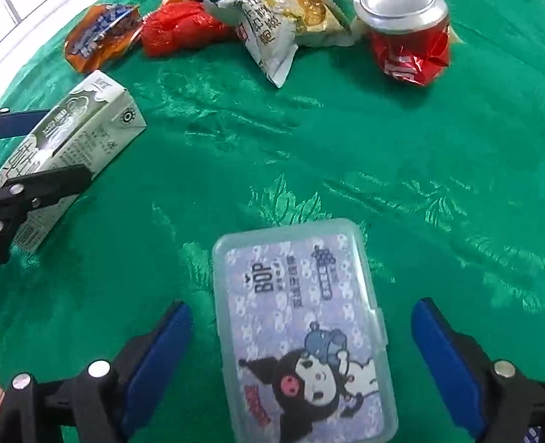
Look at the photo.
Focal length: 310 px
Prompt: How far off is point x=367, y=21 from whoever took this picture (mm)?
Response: About 158 millimetres.

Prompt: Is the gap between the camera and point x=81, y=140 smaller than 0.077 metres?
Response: nope

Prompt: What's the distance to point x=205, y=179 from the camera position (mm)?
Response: About 168 millimetres.

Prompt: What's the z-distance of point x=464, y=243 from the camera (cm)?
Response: Depth: 13.8 centimetres.

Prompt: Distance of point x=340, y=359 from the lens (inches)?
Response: Around 3.6 inches.

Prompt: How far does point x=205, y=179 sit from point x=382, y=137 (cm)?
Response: They're about 10.6 centimetres apart.

